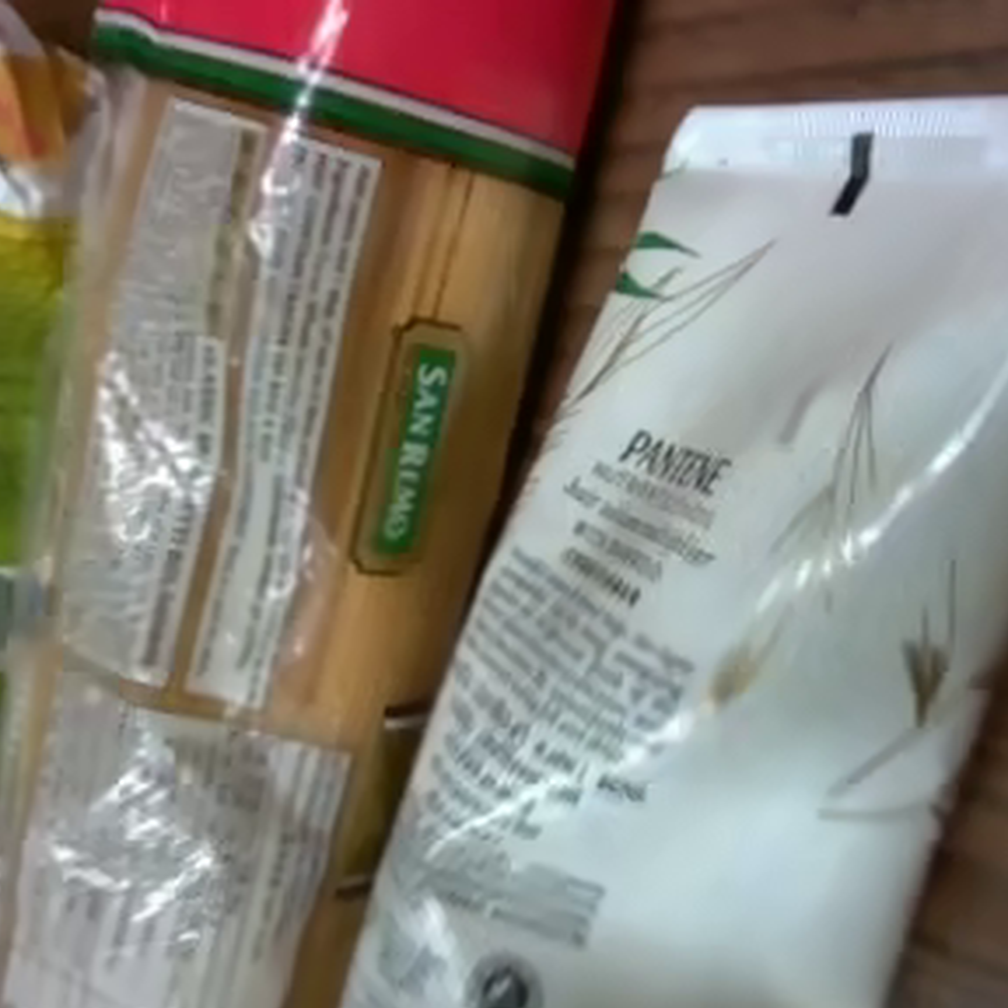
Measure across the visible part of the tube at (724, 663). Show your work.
True size ≈ 5.7 cm
Opposite edges: (486, 567), (963, 761)
Size in pixels = √((963 − 486)² + (761 − 567)²) = 515 px
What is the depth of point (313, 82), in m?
0.135
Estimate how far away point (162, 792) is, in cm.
16.2
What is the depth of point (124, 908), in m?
0.168
